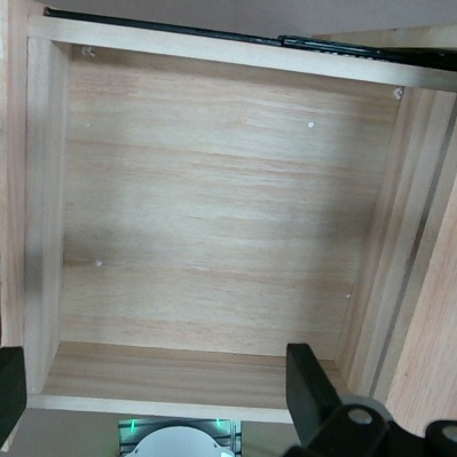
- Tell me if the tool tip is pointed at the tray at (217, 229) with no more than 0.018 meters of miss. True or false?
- false
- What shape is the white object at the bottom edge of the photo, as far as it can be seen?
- The part in view has a rounded, dome-like top edge.
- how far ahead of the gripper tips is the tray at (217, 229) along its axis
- 0.216 meters forward.
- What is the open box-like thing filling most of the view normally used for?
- Storing things
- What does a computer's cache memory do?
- It keeps recently or often used data close to the processor so it can be reached faster.
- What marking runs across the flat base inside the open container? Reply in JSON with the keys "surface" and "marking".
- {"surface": "flat base inside the container", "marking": "wood grain lines"}
